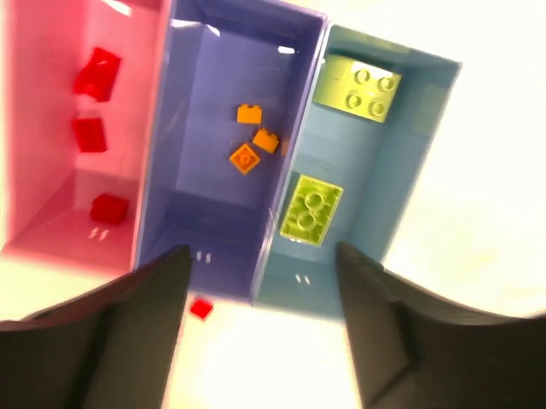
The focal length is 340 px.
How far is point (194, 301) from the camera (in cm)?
29.2
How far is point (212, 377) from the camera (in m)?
0.322
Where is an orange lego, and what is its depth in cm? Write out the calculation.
Pixel: (243, 158)
Endpoints: (236, 150), (252, 167)
Span in pixels = √((252 − 236)² + (167 − 150)²) = 23 px
True span ≈ 1.7 cm
Distance = focal length × true span ÷ span in pixels = 340 × 1.7 ÷ 23 = 25.1 cm
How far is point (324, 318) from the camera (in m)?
0.213
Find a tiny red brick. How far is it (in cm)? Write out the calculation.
Pixel: (111, 208)
Endpoints: (106, 222), (112, 195)
Span in pixels = √((112 − 106)² + (222 − 195)²) = 28 px
True span ≈ 2.1 cm
Distance = focal length × true span ÷ span in pixels = 340 × 2.1 ÷ 28 = 25.5 cm
